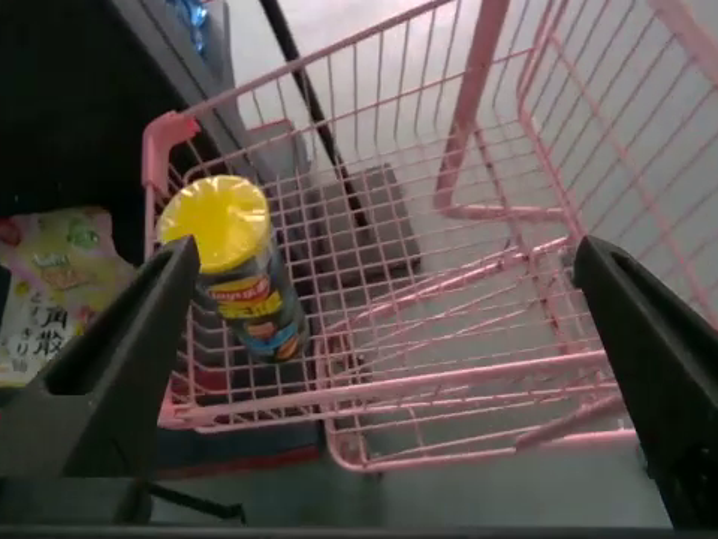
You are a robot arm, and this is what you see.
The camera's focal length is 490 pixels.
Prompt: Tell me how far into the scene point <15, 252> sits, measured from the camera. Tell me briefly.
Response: It's about 53.7 centimetres away.

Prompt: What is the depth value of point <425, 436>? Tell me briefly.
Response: The depth is 100.3 centimetres.

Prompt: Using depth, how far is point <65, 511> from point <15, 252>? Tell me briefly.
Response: Looks like 59.3 centimetres.

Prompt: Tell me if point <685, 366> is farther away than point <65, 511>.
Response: yes

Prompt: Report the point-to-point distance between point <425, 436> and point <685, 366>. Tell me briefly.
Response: roughly 97.9 centimetres

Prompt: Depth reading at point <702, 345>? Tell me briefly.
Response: Somewhere near 8.9 centimetres.

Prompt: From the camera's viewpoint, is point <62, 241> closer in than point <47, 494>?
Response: no

